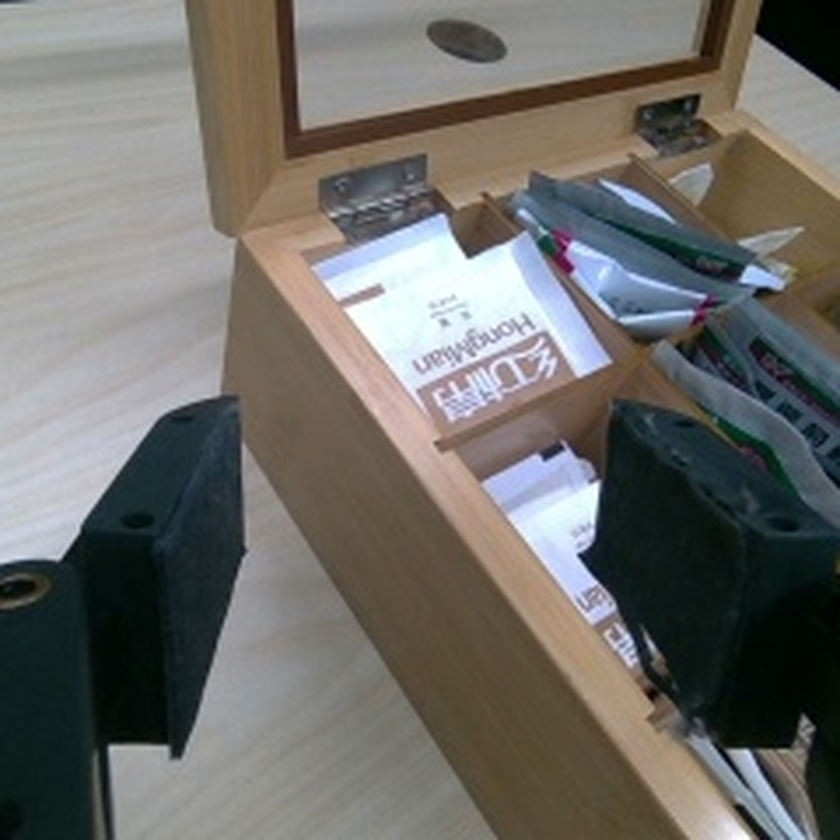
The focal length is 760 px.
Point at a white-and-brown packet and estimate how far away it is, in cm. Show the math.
Pixel: (460, 330)
Endpoints: (405, 229), (521, 400)
Size in the image = sqrt((521 - 405)^2 + (400 - 229)^2) = 207 px
Real size ≈ 6.0 cm
Distance = focal length * real size / size in the image = 760 * 6.0 / 207 = 22.0 cm
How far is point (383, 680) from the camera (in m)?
0.212
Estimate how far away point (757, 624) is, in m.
0.076
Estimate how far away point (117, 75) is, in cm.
36.1
